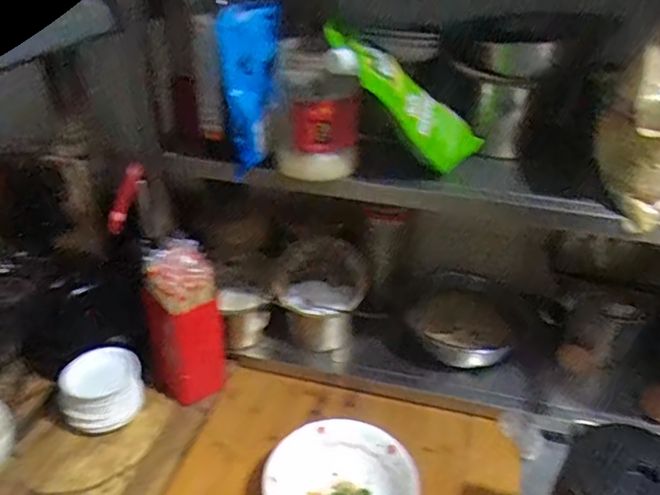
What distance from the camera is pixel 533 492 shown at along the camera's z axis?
31.00 inches

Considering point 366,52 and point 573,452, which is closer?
point 573,452

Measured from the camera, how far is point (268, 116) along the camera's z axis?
704 millimetres

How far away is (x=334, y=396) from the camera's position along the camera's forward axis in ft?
2.865

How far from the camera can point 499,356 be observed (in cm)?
85.4

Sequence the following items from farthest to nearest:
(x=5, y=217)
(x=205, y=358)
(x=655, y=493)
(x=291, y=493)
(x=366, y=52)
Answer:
1. (x=5, y=217)
2. (x=205, y=358)
3. (x=291, y=493)
4. (x=366, y=52)
5. (x=655, y=493)

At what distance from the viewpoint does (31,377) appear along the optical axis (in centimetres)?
84.4

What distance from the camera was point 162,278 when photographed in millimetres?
749

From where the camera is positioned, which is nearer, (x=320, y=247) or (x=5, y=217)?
(x=320, y=247)

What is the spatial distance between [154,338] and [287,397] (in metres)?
0.221

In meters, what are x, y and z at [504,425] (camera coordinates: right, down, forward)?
(0.256, 0.262, 0.839)

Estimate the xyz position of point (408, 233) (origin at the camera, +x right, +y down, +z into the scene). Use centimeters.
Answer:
(13.2, -2.4, 95.4)

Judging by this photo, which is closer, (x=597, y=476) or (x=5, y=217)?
(x=597, y=476)

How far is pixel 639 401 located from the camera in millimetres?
889

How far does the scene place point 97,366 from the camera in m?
0.757

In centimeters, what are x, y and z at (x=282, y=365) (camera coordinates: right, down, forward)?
(-7.5, 18.8, 91.2)

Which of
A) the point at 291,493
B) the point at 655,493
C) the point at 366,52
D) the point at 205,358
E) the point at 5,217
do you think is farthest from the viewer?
the point at 5,217

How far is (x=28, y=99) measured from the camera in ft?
3.773

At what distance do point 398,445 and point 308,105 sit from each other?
0.442m

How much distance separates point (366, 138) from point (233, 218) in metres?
0.269

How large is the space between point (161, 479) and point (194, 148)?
455mm

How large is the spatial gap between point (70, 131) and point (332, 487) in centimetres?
75.4

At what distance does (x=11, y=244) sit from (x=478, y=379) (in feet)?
3.318
